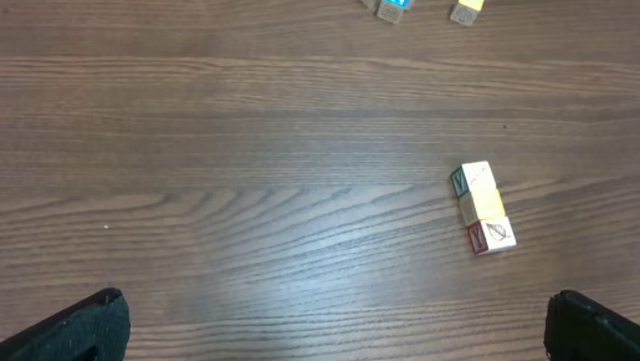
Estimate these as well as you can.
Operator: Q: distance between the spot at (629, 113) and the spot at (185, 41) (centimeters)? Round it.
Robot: Straight line: 55 cm.
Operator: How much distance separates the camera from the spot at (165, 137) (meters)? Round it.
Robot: Looks like 0.41 m.
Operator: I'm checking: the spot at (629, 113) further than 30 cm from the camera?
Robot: yes
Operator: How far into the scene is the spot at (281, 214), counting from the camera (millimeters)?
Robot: 402 mm, roughly.
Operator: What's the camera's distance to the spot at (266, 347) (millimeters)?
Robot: Approximately 361 mm.
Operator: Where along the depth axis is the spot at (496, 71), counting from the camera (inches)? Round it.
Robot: 19 in from the camera.
